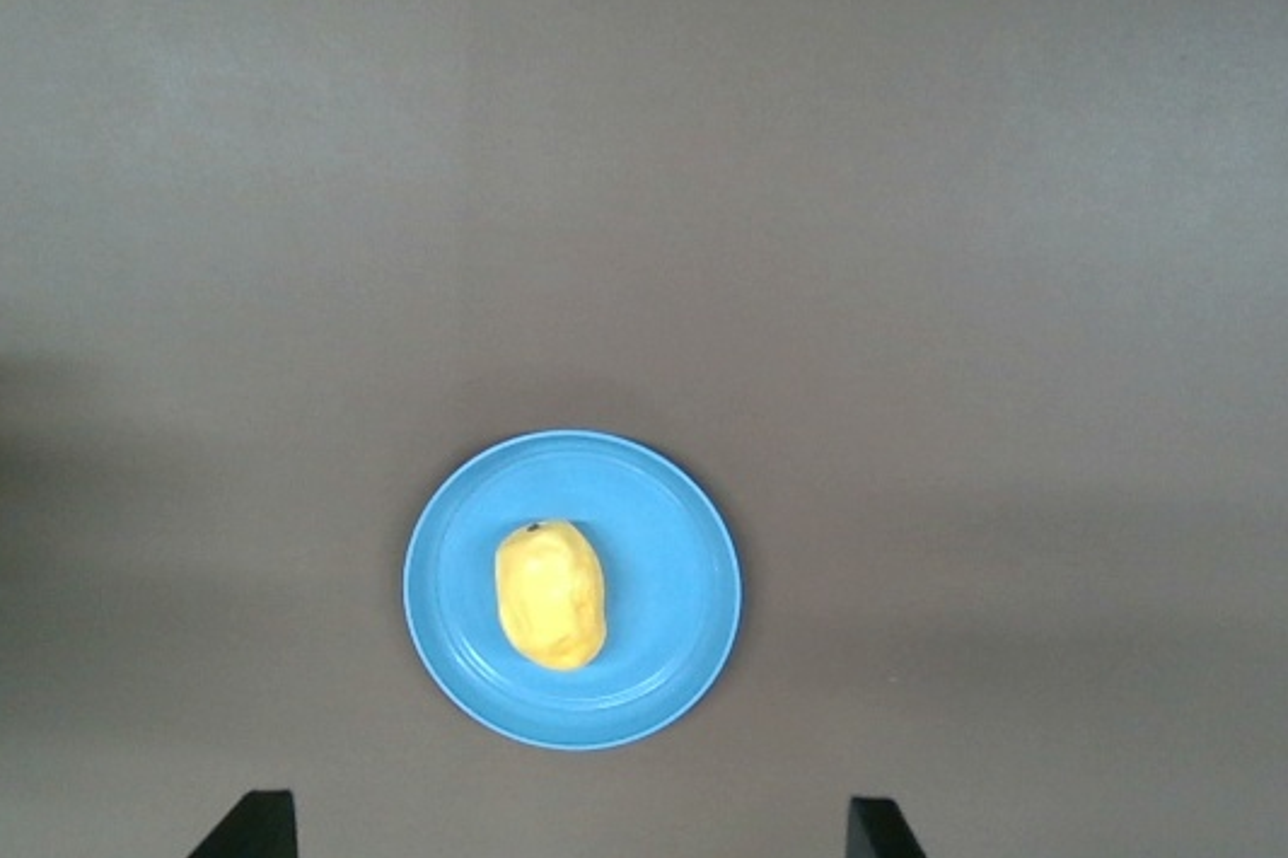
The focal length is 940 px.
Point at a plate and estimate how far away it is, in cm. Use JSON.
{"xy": [653, 528], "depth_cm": 55.8}
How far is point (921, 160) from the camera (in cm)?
51.5
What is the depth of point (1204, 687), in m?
0.580
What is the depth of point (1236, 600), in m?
0.568
